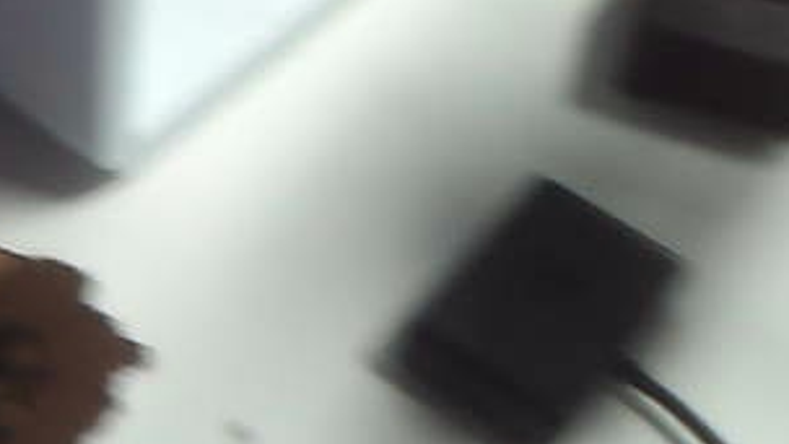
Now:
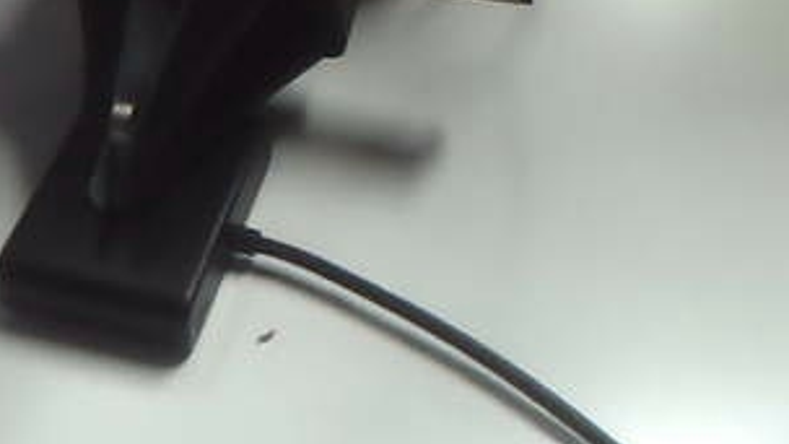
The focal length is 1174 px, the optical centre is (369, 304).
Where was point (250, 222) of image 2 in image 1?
[640, 356]
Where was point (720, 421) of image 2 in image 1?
out of view
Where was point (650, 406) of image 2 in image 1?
out of view
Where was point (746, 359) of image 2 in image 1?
out of view
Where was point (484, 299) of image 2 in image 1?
out of view
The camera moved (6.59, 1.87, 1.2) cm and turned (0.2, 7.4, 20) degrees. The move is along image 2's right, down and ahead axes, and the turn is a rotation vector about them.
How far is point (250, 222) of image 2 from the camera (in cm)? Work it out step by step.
Same point in image 1: (640, 356)
Lens distortion: small
With the camera's turn undone = (640, 356) rotated by (-0.2, -7.4, -20) degrees = (489, 291)
Disparity in x = 489 - 250 = 239 px
Pixels from centre = 489 - 369 = 120 px
Depth = (focal length × move right - pixels from centre × move ahead) / disparity = (1174 × 6.59 - 120 × 1.2) / 239 = (7736.66 - 144) / 239 = 7592.66 / 239 = 31.8 cm
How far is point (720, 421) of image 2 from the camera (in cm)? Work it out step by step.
Same point in image 1: out of view, so can't triangulate
Estimated depth ≈ 28.8 cm
